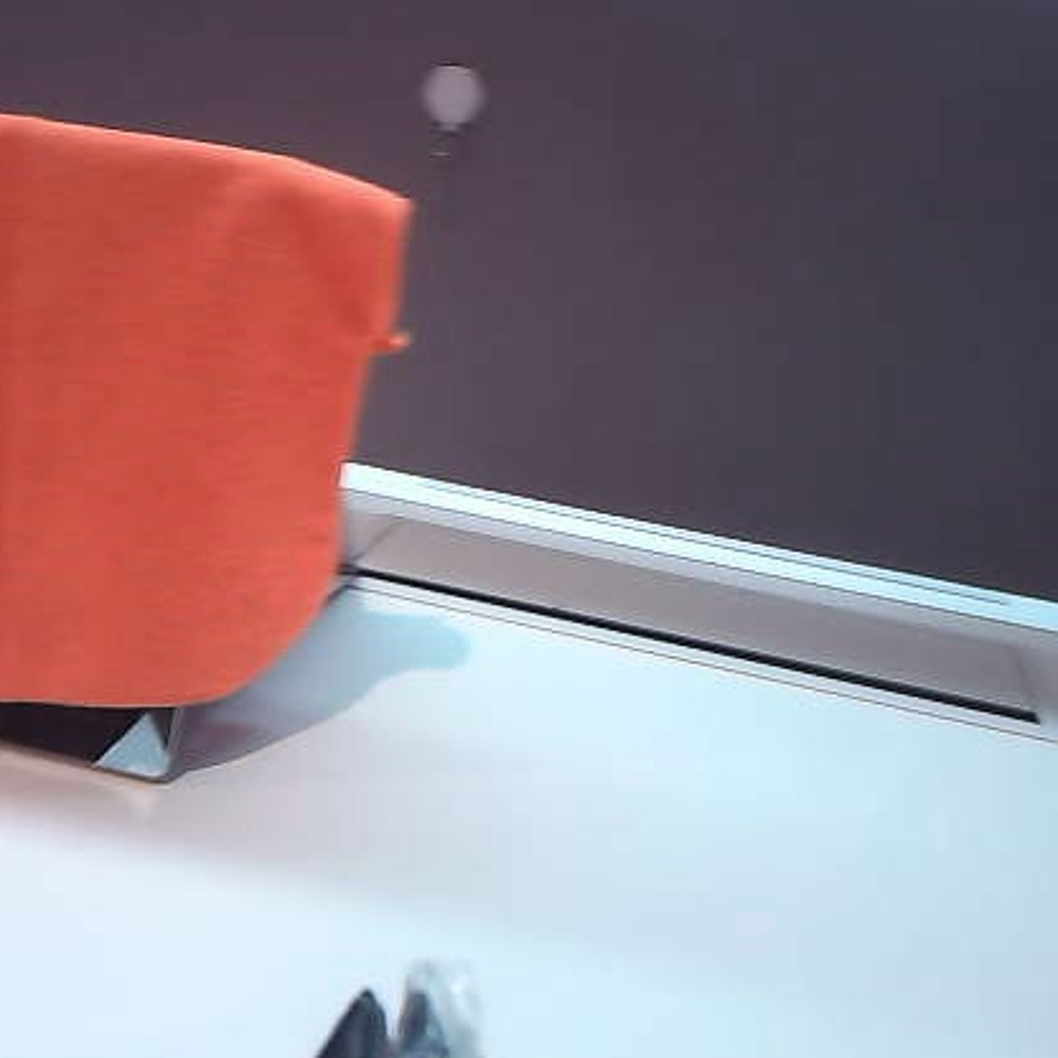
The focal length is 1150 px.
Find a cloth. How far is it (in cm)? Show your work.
Pixel: (11, 403)
Opposite edges: (15, 701), (49, 122)
Apparent size = sqrt((49 - 15)^2 + (701 - 122)^2) = 580 px
True size ≈ 21.6 cm
Distance from the camera = focal length * true size / apparent size = 1150 * 21.6 / 580 = 42.8 cm
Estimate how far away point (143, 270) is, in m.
0.423
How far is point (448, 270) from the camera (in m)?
0.696
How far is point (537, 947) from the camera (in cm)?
37.9
